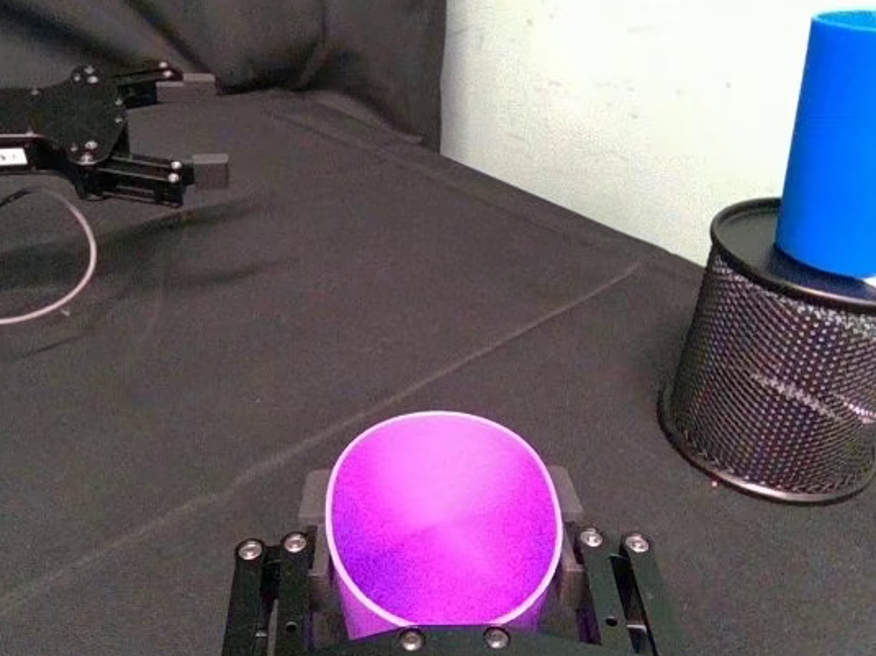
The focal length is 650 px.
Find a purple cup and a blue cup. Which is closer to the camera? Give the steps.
Purple cup: at (444, 521), depth ≈ 17.1 cm
Blue cup: at (847, 203), depth ≈ 21.4 cm
Comparison: 17.1 < 21.4
Closer: purple cup
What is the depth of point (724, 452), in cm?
26.8
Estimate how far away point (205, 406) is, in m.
0.317
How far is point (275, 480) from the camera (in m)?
0.276
